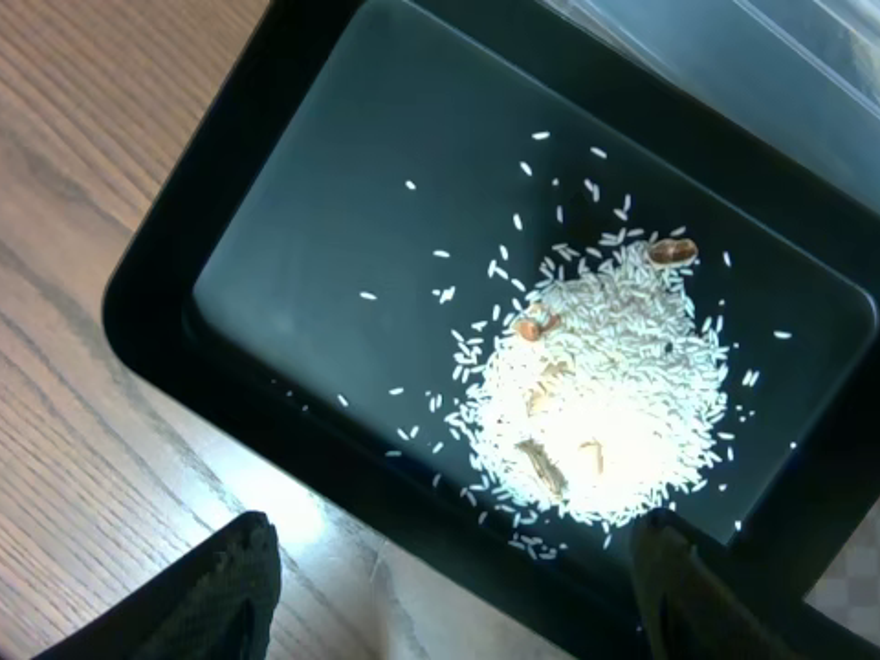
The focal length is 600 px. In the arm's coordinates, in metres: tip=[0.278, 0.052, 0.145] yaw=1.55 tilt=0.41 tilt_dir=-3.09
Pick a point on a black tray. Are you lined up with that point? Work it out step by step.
Black tray: at (455, 74)
Going straight down, the gripper lands at: (459, 395)
Gap right in the picture ≈ -0.003 m
Gap up in the picture ≈ 0.131 m
Picture right, in the arm's axes = (cos(yaw), sin(yaw)) = (cos(1.55), sin(1.55)) = (0.021, 1.000)
Picture up, in the arm's axes = (-sin(yaw), cos(yaw)) = (-1.000, 0.021)
Move = gap right × picture right + gap up × picture up = -0.003 × (0.021, 1.000) + 0.131 × (-1.000, 0.021) = (-0.131, 0.000) m
Goal = tip + move = (0.278, 0.052) + (-0.131, 0.000) = (0.147, 0.052) m
Length of the move = √((-0.131)² + 0.000²) = 0.131 m
Lined up (within 0.02 m)? 0.131 ≥ 0.02, so no
